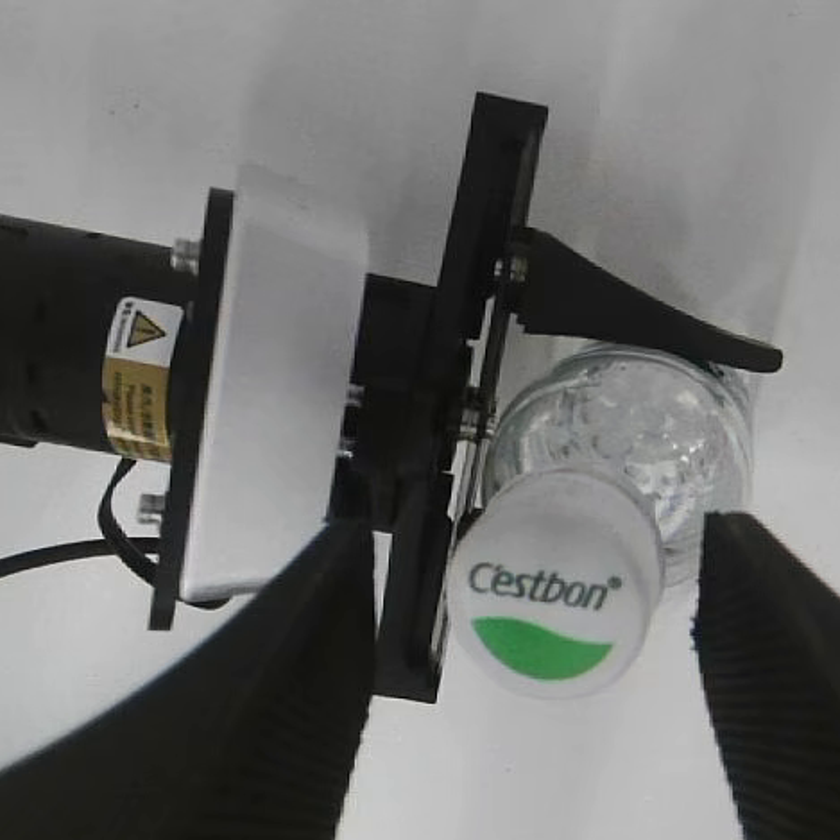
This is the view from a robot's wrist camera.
1. What up/down adjustment of the end effector, in its own frame, centers it on the cap located at x=556, y=604? (in millimetres) Tell me briefly.
8 mm down.
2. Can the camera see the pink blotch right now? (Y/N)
N
